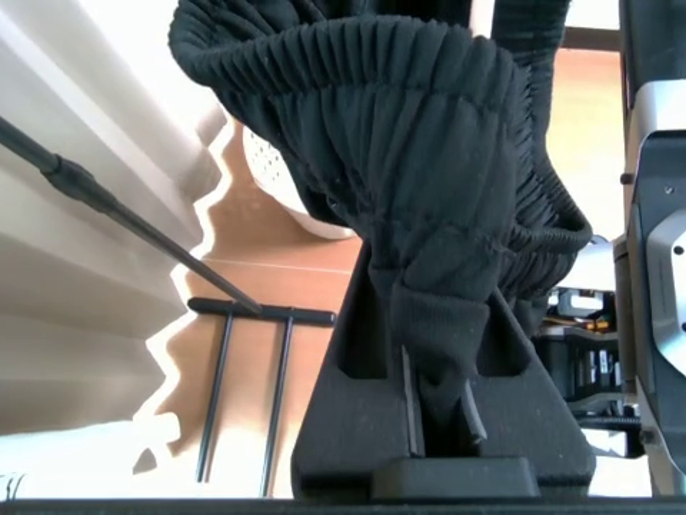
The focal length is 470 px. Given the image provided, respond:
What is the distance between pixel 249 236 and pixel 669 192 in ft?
3.670

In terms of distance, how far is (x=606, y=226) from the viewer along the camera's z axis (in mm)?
1241

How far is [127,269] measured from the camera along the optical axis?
1.036m

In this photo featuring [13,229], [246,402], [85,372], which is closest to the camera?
[13,229]

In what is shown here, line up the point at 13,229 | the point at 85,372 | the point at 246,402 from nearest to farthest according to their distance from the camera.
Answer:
the point at 13,229
the point at 85,372
the point at 246,402

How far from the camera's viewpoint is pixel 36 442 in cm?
60.6

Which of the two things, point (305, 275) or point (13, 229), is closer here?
point (13, 229)

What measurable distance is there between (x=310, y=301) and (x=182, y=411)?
0.423 meters

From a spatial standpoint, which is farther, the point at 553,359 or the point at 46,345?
the point at 553,359

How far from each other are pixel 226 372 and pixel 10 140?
0.903 m

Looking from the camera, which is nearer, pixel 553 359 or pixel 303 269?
pixel 553 359

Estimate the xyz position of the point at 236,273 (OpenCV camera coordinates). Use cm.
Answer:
(-29.4, 4.4, 133.6)

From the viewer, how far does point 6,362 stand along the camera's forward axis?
2.354ft

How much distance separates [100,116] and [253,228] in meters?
0.551

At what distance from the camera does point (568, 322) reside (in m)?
1.066

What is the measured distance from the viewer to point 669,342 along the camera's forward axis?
13.41 inches

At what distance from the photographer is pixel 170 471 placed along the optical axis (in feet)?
3.807

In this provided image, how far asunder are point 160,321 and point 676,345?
1128 millimetres

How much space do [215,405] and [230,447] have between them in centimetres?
10.9

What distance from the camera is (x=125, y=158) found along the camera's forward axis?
96.2 centimetres

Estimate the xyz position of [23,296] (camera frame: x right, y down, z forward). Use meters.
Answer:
(-0.514, 0.063, 0.791)

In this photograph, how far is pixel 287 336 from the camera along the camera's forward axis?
1.223 metres

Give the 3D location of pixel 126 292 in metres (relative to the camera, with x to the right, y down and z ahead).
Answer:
(-0.453, 0.073, 1.017)
